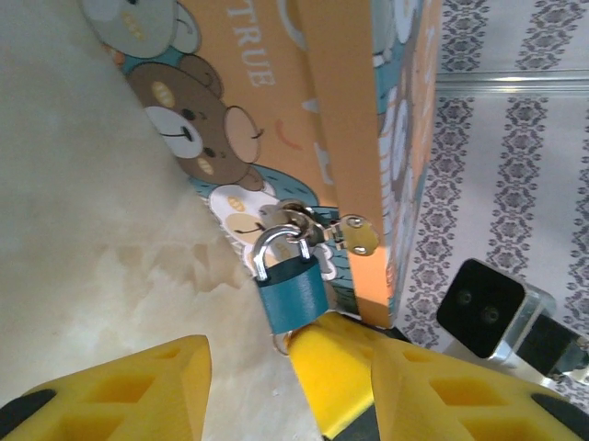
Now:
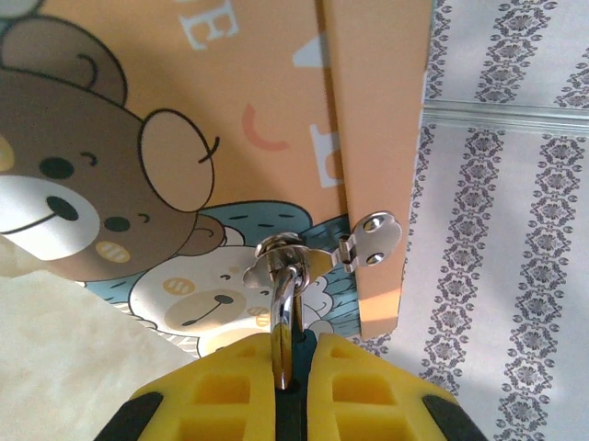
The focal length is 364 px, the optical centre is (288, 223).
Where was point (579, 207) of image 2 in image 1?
out of view
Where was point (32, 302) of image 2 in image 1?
[218, 311]
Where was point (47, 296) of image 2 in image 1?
[226, 304]
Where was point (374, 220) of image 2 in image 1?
moved
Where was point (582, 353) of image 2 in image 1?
out of view
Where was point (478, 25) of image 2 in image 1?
out of view
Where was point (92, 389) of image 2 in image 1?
[248, 379]
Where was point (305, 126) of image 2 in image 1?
moved
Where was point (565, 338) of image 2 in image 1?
out of view
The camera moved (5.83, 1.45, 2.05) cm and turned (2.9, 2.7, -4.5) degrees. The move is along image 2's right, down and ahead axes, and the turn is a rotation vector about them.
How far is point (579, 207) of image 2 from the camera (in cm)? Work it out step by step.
Match in image 1: out of view, so can't triangulate
Depth by eye ≈ 64.9 cm
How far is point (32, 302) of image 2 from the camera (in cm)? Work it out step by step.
Match in image 1: (218, 311)
Lens distortion: small
Corrected for the turn = (218, 311) rotated by (-2.9, -2.7, 4.5) degrees = (191, 325)
Parallax in x = 191 - 32 = 159 px
Pixels from centre = 191 - 288 = -97 px
Depth = (focal length · move right - pixels from centre · move ahead) / parallax = (364 · 5.83 - (-97) · 2.05) / 159 = (2122.12 - (-198.85)) / 159 = 2320.97 / 159 = 14.6 cm
